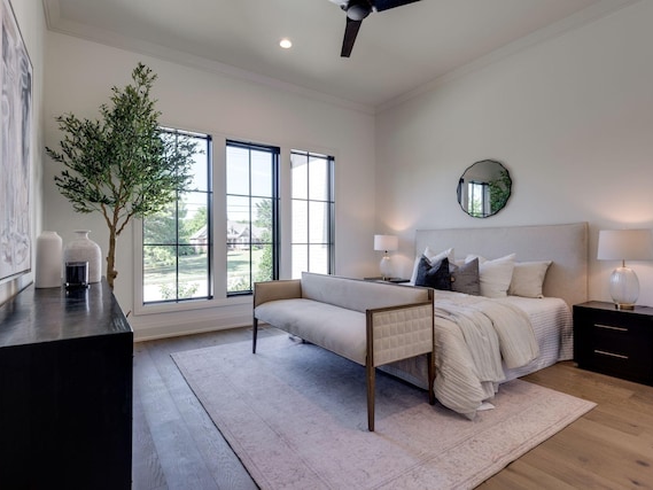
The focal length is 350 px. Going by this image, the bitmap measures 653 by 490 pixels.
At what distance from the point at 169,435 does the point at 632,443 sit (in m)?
2.61

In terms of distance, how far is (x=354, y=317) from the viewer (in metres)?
2.70

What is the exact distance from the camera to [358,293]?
2967mm

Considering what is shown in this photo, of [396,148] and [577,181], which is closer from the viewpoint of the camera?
[577,181]

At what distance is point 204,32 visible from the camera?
3707 millimetres

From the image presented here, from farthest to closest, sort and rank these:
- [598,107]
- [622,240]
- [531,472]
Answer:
1. [598,107]
2. [622,240]
3. [531,472]

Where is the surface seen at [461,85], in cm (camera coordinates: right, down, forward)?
(175, -206, 455)

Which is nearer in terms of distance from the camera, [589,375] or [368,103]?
[589,375]

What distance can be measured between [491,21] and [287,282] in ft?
11.1

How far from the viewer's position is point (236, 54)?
4147mm

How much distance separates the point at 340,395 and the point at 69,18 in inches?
171

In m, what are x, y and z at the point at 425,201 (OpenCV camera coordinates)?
(1.42, -0.62, 5.05)

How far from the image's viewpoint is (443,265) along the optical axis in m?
3.72

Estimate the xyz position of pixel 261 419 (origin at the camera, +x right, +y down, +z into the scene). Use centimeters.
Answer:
(-41, 110, 222)

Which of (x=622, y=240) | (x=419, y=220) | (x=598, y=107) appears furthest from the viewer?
(x=419, y=220)

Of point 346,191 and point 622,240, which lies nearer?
point 622,240

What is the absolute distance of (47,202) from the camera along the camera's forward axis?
342 cm

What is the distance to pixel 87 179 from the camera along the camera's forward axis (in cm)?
320

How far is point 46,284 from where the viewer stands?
2.05m

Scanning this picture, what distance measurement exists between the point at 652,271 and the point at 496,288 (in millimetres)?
1238

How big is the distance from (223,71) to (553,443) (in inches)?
189

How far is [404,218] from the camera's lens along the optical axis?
5373 mm

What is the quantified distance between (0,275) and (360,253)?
15.9 feet
